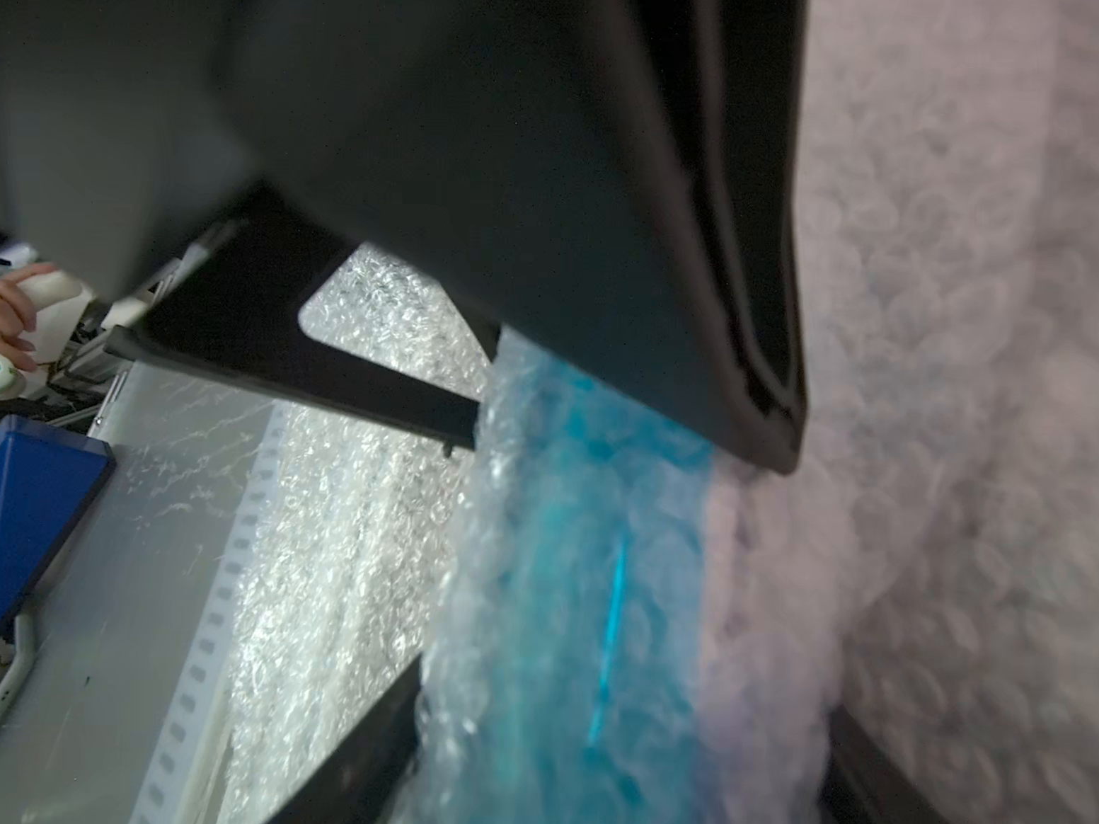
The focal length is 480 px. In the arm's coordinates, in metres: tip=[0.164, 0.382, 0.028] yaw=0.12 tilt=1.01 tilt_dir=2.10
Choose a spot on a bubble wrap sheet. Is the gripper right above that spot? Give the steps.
Bubble wrap sheet: pixel (353, 551)
Going straight down, the gripper lands at: (603, 674)
Gap right in the picture ≈ -0.133 m
Gap up in the picture ≈ 0.035 m
Picture right, in the arm's axes = (cos(yaw), sin(yaw)) = (cos(0.12), sin(0.12)) = (0.993, 0.120)
Picture up, in the arm's axes = (-sin(yaw), cos(yaw)) = (-0.120, 0.993)
Move = gap right × picture right + gap up × picture up = -0.133 × (0.993, 0.120) + 0.035 × (-0.120, 0.993) = (-0.136, 0.019) m
Target = tip + move = (0.164, 0.382) + (-0.136, 0.019) = (0.028, 0.401) m
Distance to move = √((-0.136)² + 0.019²) = 0.137 m
Lined up (within 0.02 m)? 0.137 ≥ 0.02, so no
